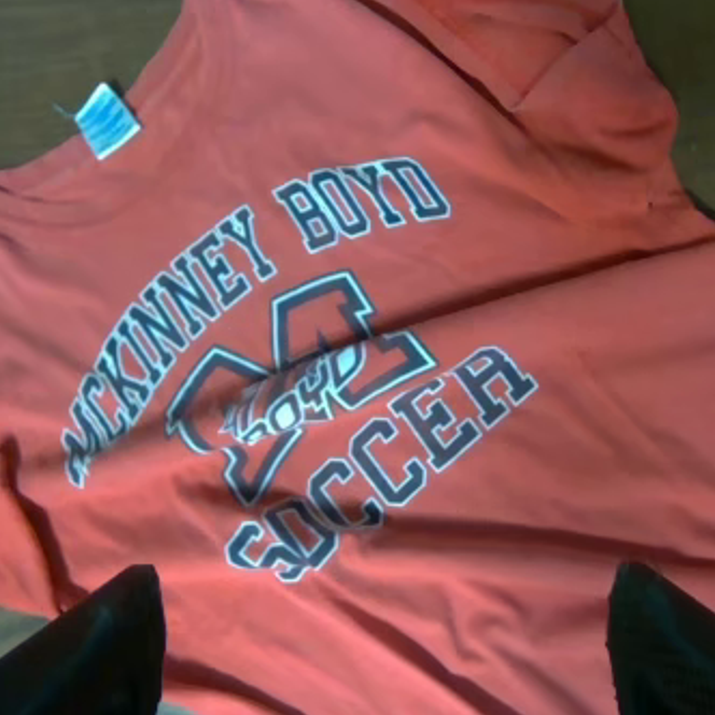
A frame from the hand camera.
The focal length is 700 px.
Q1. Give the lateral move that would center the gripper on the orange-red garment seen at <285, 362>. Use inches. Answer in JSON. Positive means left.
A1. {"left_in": 2.3}

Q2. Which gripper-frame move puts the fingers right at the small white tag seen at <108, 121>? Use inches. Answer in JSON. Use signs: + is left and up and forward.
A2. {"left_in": 6.8, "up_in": 1.1, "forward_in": 15.0}

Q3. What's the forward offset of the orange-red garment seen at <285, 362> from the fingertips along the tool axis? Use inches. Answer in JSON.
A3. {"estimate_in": 12.0}

